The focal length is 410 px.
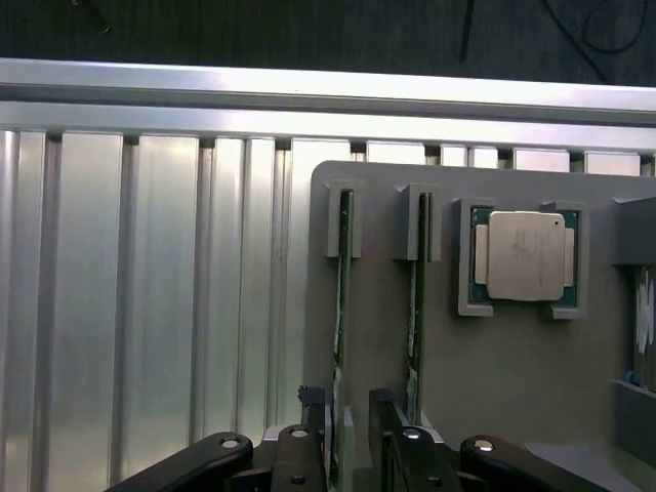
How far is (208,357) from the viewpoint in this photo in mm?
213

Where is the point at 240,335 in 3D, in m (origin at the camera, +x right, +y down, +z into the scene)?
(-0.046, 0.045, 0.213)

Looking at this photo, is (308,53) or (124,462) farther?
(308,53)

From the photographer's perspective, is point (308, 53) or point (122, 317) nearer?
point (122, 317)

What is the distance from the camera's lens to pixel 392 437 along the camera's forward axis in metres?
0.109

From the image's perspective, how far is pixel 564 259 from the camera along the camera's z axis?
0.194m

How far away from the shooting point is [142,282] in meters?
0.213

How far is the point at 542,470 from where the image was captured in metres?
0.090

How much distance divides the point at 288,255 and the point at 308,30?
1036 millimetres

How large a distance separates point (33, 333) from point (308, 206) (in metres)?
0.160

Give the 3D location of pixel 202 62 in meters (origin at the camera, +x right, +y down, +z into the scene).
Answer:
(-0.326, -0.494, 1.047)

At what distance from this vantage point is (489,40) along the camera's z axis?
3.576 feet

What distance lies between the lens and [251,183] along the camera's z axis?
0.707ft

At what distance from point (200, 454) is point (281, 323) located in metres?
0.120

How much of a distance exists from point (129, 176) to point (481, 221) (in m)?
0.184

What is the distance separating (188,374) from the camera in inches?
8.35

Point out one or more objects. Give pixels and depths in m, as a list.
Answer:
- ram (341, 308): 0.190 m
- processor chip (525, 256): 0.193 m
- grey holder (378, 328): 0.202 m
